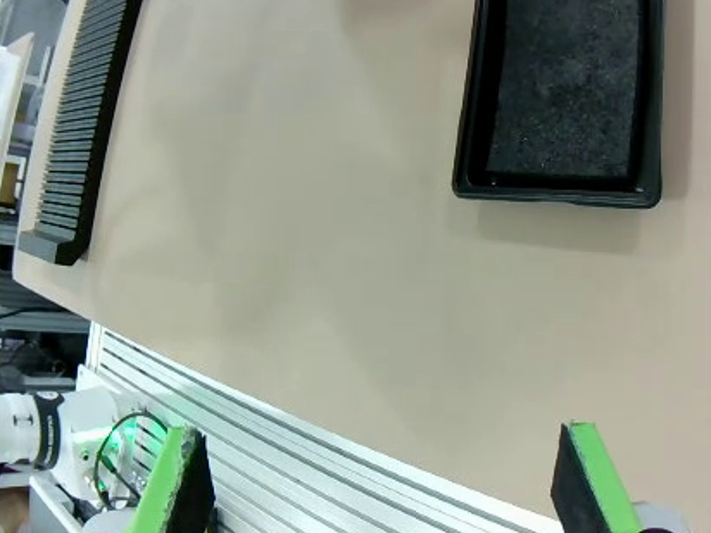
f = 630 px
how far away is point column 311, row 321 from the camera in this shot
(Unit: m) 0.515 metres.
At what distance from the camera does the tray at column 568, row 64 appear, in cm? 37.2 centimetres.
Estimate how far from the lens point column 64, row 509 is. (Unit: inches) 40.3 inches.
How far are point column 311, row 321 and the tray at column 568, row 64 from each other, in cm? 28.7 centimetres.
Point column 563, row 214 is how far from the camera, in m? 0.380 metres.
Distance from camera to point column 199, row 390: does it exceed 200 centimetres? No.
